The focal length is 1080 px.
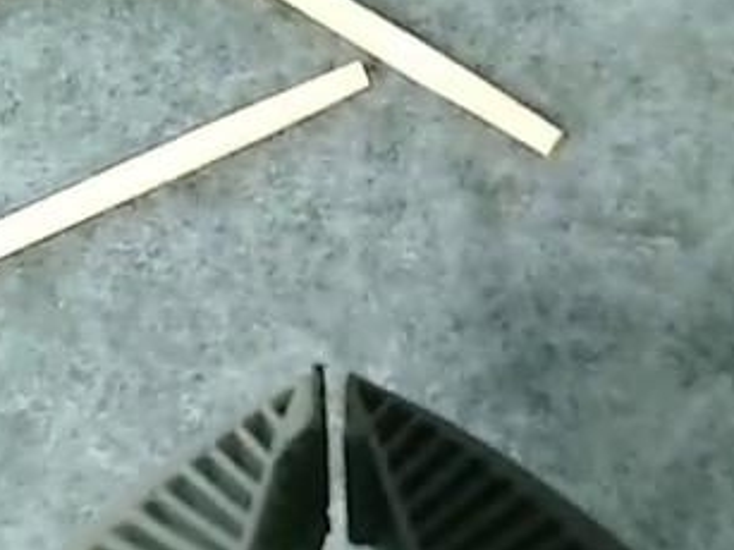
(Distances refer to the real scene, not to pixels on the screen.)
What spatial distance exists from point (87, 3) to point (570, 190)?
94mm

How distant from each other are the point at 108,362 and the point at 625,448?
0.09 meters

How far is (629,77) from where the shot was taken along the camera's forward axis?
0.584ft

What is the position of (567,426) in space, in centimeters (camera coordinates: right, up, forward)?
(3.4, -2.6, 18.6)

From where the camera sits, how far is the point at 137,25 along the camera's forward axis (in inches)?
7.82

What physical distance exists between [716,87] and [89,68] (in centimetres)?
11.2

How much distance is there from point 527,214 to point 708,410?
0.04 metres

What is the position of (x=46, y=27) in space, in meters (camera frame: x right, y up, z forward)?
(-0.059, 0.046, 0.202)

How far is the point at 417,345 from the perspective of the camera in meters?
0.19

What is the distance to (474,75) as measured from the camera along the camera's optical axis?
183 millimetres

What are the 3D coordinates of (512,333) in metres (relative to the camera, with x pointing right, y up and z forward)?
(0.025, -0.010, 0.187)

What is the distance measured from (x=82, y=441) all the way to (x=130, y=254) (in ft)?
0.12

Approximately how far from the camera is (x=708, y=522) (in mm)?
182

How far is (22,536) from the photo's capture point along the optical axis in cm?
21.0

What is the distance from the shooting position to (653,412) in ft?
0.60

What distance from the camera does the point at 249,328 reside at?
0.647 ft

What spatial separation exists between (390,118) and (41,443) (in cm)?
8.9

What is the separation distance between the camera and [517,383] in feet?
0.62
